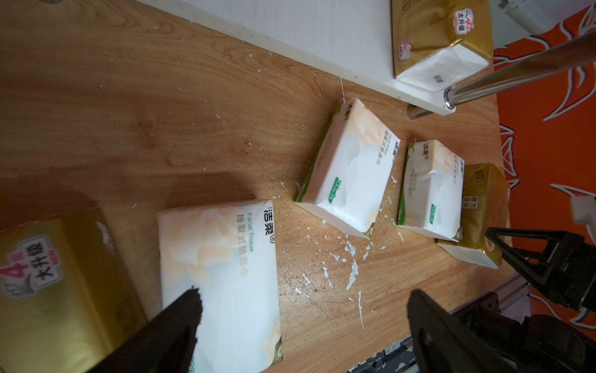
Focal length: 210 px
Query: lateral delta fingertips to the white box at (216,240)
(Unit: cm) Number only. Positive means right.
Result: -6.5
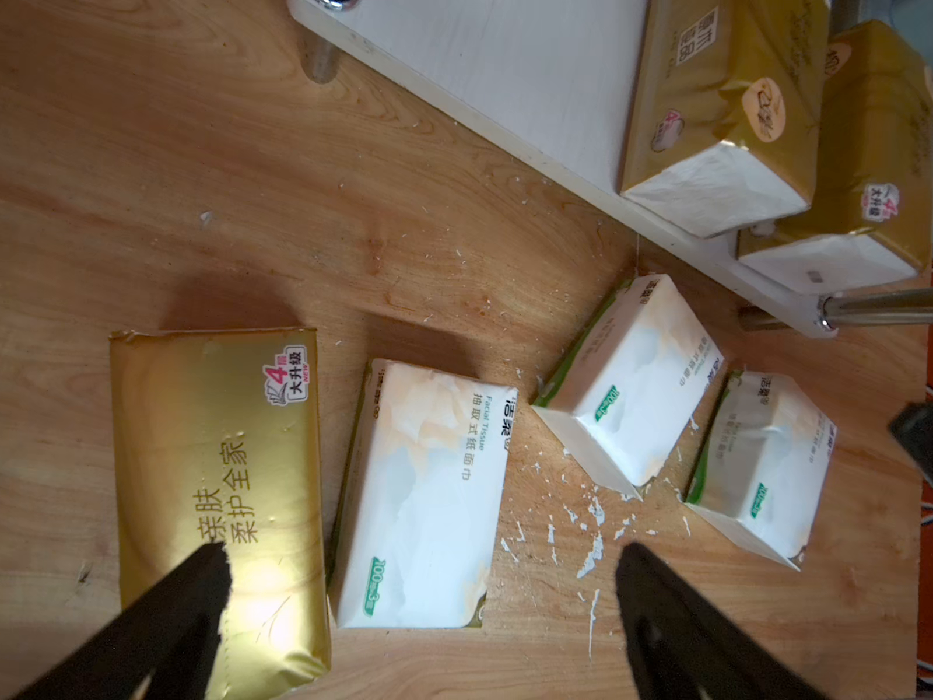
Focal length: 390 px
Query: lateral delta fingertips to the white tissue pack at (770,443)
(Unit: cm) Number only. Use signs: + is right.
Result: +29.8
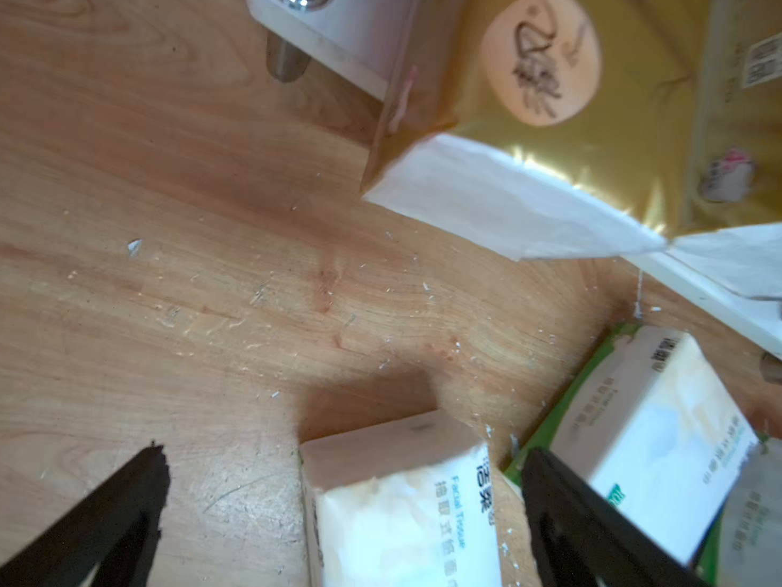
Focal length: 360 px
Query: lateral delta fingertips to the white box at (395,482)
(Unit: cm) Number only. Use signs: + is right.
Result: +2.6
